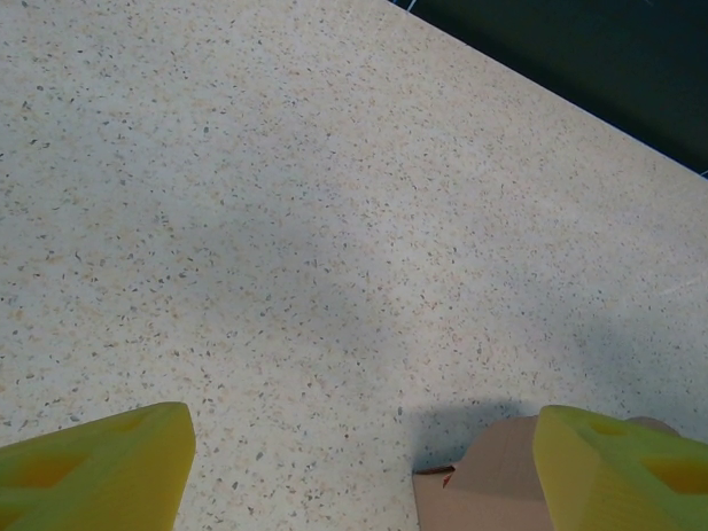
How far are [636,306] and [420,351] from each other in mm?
268

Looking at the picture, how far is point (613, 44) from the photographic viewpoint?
0.50m

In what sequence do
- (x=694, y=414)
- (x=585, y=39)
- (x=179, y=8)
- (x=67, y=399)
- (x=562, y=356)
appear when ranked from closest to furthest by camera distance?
(x=67, y=399) < (x=179, y=8) < (x=562, y=356) < (x=694, y=414) < (x=585, y=39)

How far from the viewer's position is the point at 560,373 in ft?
1.21

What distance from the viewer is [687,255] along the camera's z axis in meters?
0.53

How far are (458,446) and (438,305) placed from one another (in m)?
0.10

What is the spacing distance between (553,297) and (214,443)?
12.06 inches

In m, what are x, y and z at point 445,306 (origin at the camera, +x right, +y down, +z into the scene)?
(0.071, 0.032, 0.343)

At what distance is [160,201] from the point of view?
0.28m

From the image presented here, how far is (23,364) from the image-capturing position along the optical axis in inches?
8.66

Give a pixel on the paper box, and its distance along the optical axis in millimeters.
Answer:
[483,493], 208 millimeters

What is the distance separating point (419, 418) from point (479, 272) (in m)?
0.14

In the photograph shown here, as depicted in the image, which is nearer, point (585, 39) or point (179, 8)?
point (179, 8)

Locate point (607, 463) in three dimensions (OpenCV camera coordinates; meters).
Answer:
(0.038, 0.030, 0.066)

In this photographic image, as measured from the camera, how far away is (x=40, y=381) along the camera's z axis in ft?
0.72

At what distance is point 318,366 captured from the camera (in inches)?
11.15

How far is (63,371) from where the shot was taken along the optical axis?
0.23 m

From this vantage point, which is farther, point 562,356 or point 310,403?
point 562,356
